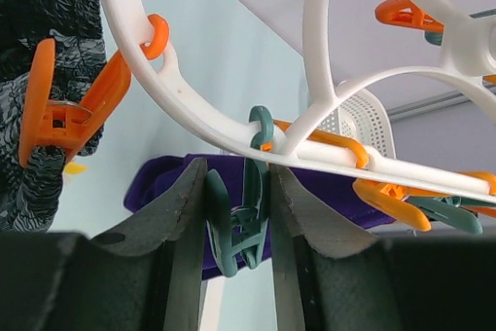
- fingertip-to-teal clothespin near column 249, row 217 lateral offset: 0.009 metres right.
- remaining TCP advance to the purple cloth near column 159, row 172: 0.172 metres.
- the purple cloth near column 159, row 172 left-right offset from the jaws: 0.081 metres left.
